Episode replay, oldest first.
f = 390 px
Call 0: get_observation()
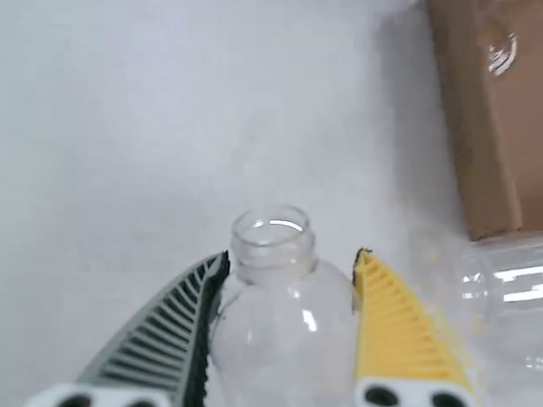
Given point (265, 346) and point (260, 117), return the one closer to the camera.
point (265, 346)

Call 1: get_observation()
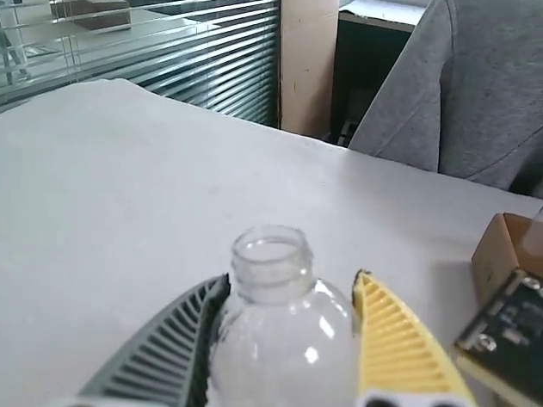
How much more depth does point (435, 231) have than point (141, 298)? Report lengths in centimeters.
7.8 cm

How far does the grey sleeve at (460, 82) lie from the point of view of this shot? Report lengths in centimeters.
44.5 cm

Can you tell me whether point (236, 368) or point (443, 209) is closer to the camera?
point (236, 368)

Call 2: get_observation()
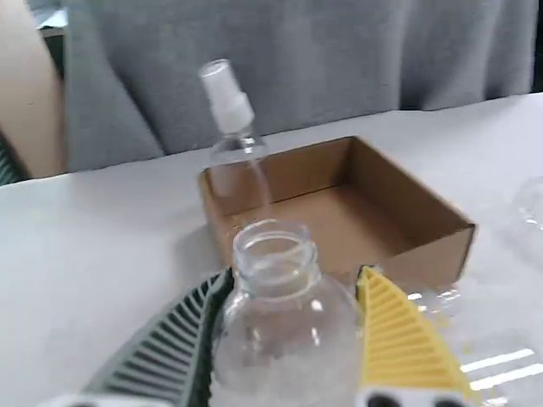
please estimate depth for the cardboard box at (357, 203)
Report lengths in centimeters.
43.3 cm

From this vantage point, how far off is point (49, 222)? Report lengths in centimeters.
45.3 cm

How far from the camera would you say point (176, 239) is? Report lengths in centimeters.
41.1 cm

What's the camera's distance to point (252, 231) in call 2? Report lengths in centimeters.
11.8 cm

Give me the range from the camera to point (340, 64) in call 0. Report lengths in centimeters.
22.7 cm

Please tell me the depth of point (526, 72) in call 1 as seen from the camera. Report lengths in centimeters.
40.6 cm

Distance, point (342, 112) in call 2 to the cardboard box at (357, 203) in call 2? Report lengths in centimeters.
20.6 cm

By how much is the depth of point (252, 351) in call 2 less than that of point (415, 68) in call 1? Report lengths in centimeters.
33.8 cm

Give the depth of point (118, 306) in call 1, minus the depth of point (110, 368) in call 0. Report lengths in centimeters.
20.0 cm

